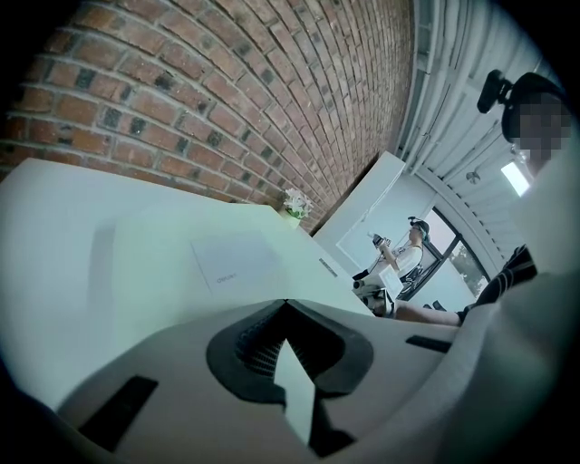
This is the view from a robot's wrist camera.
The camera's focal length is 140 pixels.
Given the spot at pixel x=184, y=175 and the spot at pixel x=358, y=240, return the one farther from the camera.
Answer: The spot at pixel x=358, y=240.
how far is it the spot at pixel x=337, y=217 to the spot at pixel x=362, y=244
No need to be exact.
Answer: 1.2 m.
Depth of the spot at pixel x=362, y=244 from the viewer? No need to be exact.
Answer: 2.2 m.
How do the spot at pixel x=378, y=123 and the spot at pixel x=337, y=217 compare, which is closer to the camera?
Answer: The spot at pixel x=378, y=123.
